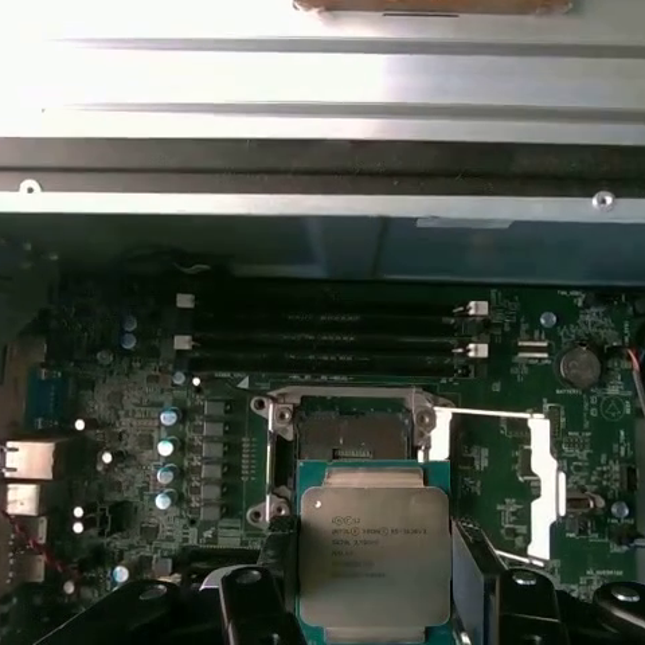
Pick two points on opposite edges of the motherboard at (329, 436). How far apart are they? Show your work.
Actual span ≈ 29.8 cm
Endpoints: (15, 443), (633, 430)
Span in the image = √((633 - 15)² + (443 - 430)²) = 618 px
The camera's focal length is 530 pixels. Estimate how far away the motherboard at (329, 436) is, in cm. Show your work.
Distance from the camera = focal length · actual span / span in the image = 530 · 29.8 / 618 = 25.6 cm
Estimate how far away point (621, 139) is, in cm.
30.4
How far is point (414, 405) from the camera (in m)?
0.265
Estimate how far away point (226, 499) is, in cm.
26.6
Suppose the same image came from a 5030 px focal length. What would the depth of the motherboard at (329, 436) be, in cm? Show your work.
Distance from the camera = focal length · actual span / span in the image = 5030 · 29.8 / 618 = 242.5 cm
